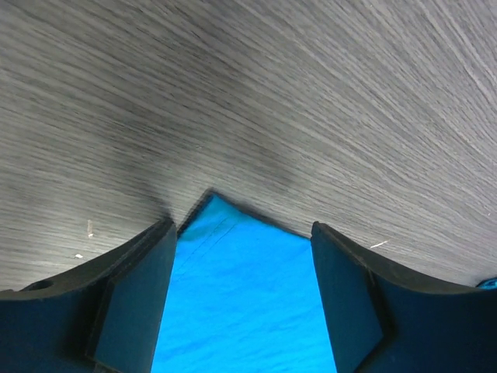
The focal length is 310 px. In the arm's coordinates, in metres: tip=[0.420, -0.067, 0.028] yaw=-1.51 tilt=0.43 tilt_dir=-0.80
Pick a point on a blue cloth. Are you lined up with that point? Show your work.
Blue cloth: at (244, 312)
Spot straight below the gripper: (235, 212)
Error right in the picture ≈ 0.006 m
Error up in the picture ≈ -0.095 m
Picture right, in the arm's axes = (cos(yaw), sin(yaw)) = (cos(-1.51), sin(-1.51)) = (0.061, -0.998)
Picture up, in the arm's axes = (-sin(yaw), cos(yaw)) = (0.998, 0.061)
Move = error right × picture right + error up × picture up = 0.006 × (0.061, -0.998) + (-0.095) × (0.998, 0.061) = (-0.094, -0.012) m
Target = tip + move = (0.420, -0.067) + (-0.094, -0.012) = (0.326, -0.079) m
Distance to move = √((-0.094)² + (-0.012)²) = 0.095 m
Lined up (within 0.02 m)? 0.095 ≥ 0.02, so no
